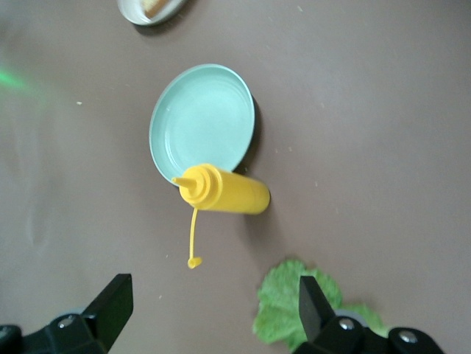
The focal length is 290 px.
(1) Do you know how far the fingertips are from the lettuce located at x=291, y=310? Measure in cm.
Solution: 22.8 cm
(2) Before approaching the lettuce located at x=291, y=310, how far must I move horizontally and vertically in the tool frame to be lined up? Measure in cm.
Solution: right by 7.9 cm, then down by 12.4 cm
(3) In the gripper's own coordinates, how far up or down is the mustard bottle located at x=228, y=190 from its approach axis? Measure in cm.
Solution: up by 3.2 cm
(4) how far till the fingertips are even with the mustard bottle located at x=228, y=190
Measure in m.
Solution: 0.136 m
